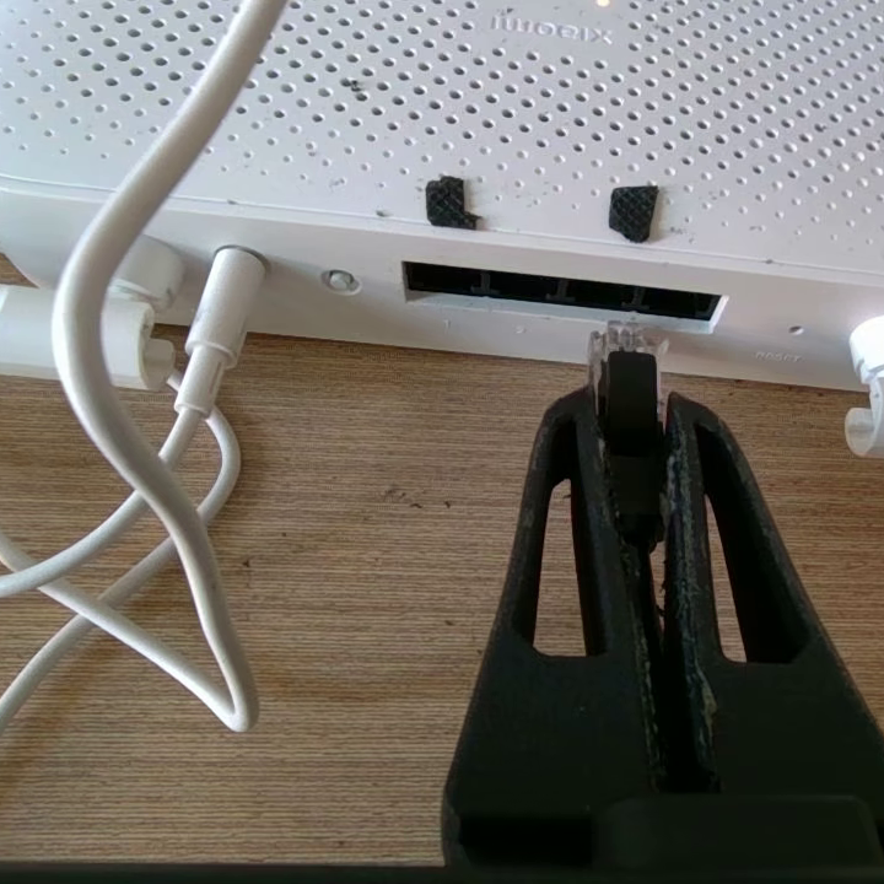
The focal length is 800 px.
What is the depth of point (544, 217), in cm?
13.1
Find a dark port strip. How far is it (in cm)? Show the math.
Pixel: (561, 295)
Opposite edges: (404, 278), (717, 306)
Apparent size = √((717 − 404)² + (306 − 278)²) = 314 px
True size ≈ 5.6 cm
Depth = focal length × true size / apparent size = 800 × 5.6 / 314 = 14.3 cm
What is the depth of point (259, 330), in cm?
15.4
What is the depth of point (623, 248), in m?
0.131
